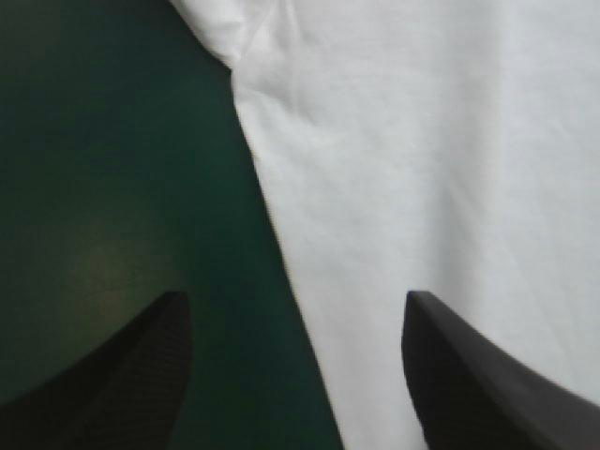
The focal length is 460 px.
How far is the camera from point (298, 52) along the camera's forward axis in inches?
6.94

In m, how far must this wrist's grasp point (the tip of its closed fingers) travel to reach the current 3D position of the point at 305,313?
0.064

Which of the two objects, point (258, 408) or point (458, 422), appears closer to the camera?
point (458, 422)

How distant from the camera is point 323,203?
0.180 metres

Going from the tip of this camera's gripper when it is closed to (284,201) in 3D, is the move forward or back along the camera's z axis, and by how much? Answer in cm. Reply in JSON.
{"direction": "forward", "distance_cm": 6.1}

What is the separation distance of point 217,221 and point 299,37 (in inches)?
3.14

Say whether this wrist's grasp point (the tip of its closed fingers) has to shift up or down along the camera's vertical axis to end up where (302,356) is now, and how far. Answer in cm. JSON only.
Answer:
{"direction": "down", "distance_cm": 3.3}

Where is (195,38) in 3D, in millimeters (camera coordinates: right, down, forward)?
(-41, -67, 190)

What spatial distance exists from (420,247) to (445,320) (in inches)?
3.12

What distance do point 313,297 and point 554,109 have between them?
12.0 centimetres

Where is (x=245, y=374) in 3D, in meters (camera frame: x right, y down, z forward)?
(-0.021, 0.071, 0.191)

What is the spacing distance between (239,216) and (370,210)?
0.054m

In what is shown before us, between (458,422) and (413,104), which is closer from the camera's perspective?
(458,422)

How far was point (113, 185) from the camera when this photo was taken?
7.51 inches

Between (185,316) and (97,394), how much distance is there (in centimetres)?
3.9

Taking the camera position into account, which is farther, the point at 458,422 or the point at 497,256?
the point at 497,256

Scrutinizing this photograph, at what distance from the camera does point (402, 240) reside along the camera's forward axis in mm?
178

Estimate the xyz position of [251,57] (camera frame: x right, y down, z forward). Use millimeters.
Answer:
(-17, -57, 182)

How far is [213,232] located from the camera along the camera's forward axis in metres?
0.191

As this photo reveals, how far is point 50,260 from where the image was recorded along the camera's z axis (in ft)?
0.624

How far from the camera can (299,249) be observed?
18.3 cm

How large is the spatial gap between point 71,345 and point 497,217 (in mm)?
177

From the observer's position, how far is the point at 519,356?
0.183 m

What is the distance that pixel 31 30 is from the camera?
7.45 inches

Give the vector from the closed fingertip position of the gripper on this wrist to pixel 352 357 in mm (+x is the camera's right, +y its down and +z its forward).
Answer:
(20, 28, 58)
